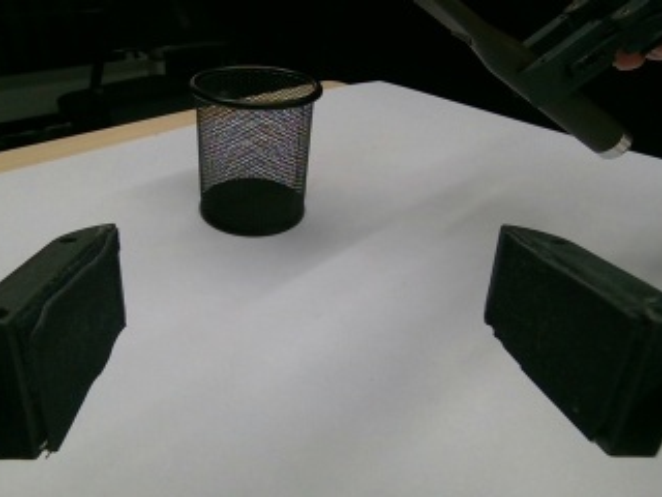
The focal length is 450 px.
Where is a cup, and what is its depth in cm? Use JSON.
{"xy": [253, 156], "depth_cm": 29.4}
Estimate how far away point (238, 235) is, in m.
0.330
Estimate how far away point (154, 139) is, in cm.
46.8
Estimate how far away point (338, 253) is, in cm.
31.7
